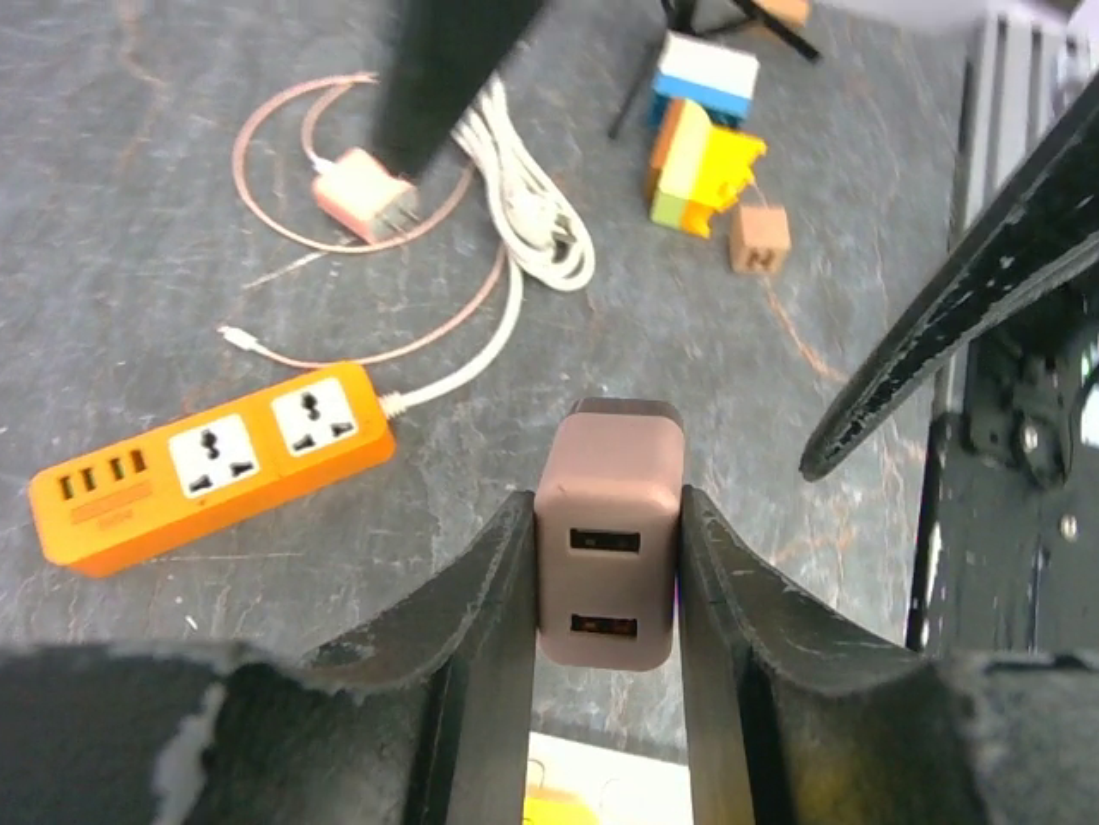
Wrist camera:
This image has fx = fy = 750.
Q: When handing tools across in bottom-to-top image order, which of the orange power strip or the plug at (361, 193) passes over last?
(A) the plug (B) the orange power strip
A: A
Q: Which side of the plug, right or left in the camera view, faces away from the orange power strip?
(A) right (B) left
A: A
Q: If x increases rightward in the image, is the image x of the orange power strip minus the image x of the plug negative or positive?
(A) negative (B) positive
A: A
